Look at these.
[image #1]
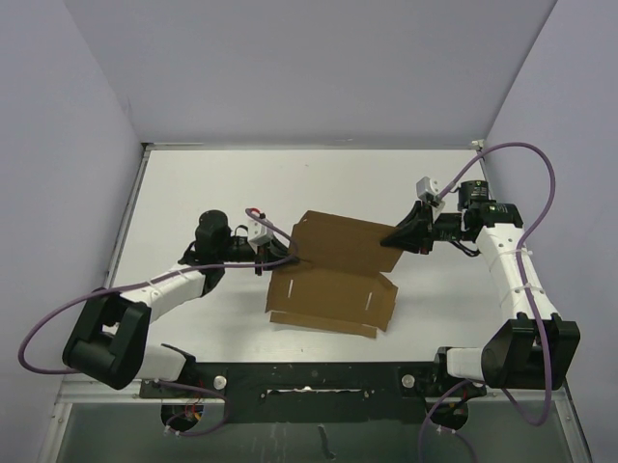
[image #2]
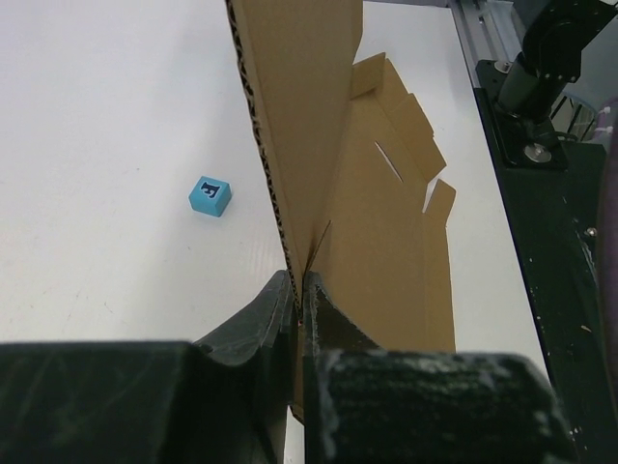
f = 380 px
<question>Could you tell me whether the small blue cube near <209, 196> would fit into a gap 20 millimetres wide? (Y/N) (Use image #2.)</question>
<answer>N.</answer>
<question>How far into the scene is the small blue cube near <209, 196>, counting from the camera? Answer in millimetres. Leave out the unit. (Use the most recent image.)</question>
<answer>350</answer>
